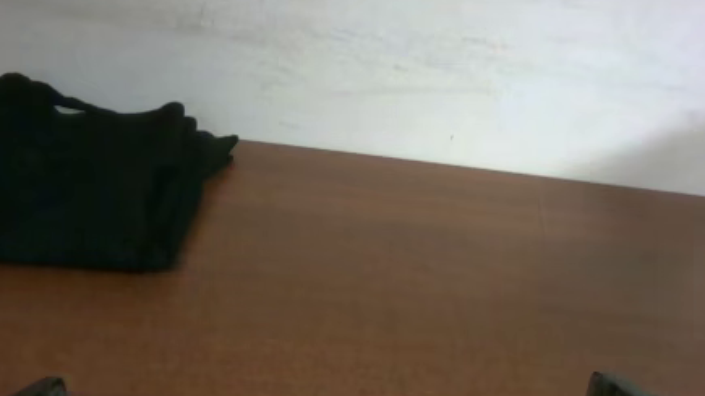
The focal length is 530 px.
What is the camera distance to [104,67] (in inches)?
22.62

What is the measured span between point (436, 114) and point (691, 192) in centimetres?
34.2

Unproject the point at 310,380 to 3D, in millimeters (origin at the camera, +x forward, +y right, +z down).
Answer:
(321, -26, 113)

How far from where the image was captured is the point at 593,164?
647 millimetres

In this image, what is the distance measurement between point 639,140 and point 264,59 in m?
0.446

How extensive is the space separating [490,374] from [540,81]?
14.55 inches

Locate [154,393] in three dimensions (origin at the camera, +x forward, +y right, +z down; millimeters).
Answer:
(294, -114, 113)

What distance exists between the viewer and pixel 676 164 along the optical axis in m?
0.649

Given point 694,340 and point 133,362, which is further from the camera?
point 694,340

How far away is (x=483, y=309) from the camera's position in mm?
409

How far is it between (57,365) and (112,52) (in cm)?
38.1

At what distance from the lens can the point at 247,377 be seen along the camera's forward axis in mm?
315

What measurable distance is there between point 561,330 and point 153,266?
1.020 ft

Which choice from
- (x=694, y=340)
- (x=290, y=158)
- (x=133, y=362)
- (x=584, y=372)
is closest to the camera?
(x=133, y=362)

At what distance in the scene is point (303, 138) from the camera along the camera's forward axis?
62.2cm

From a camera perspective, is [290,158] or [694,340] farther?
[290,158]

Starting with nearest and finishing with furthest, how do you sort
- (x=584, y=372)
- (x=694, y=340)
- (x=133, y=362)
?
1. (x=133, y=362)
2. (x=584, y=372)
3. (x=694, y=340)

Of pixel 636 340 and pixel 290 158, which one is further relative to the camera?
pixel 290 158

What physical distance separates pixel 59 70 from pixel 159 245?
30.6cm

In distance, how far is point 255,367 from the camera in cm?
32.4

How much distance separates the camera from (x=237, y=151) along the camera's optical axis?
58.9cm

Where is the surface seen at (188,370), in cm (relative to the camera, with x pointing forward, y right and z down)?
(31.3, -10.0, 10.5)

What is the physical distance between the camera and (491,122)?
0.619 meters
